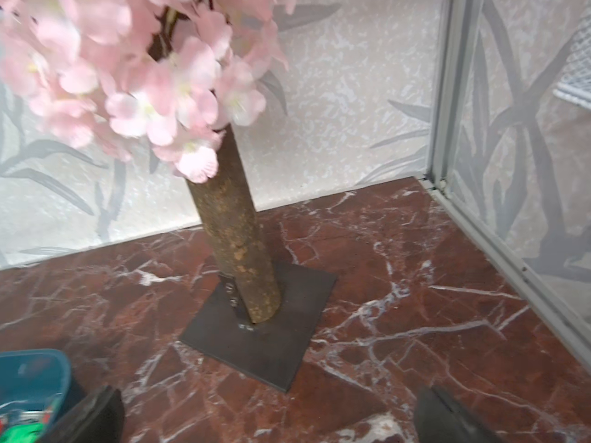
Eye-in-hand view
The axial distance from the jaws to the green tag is 5.1 inches.
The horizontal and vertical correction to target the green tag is 10.1 inches left and 9.4 inches down.
